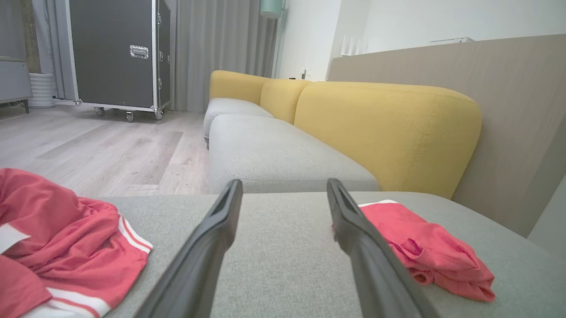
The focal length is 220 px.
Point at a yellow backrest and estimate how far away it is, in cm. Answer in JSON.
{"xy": [403, 127], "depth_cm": 75.4}
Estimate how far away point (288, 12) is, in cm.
283.6
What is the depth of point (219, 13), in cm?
296.2
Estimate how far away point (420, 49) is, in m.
1.04
